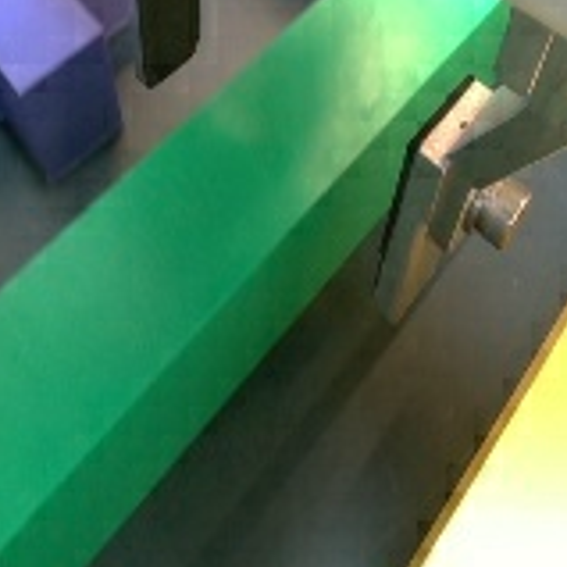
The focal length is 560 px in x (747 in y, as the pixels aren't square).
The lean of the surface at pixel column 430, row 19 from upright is 90 degrees.
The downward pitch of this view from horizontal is 58 degrees.
